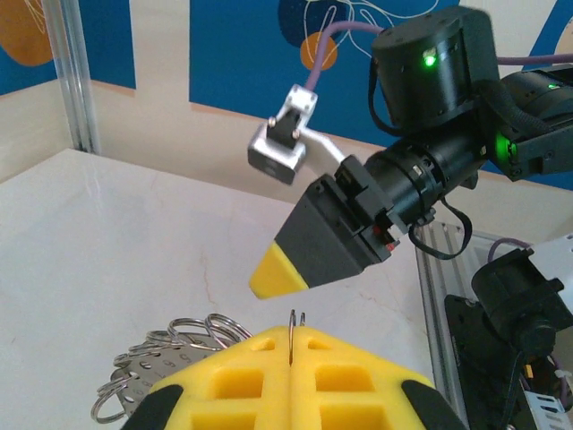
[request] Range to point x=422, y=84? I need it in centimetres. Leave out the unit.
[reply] 22.1
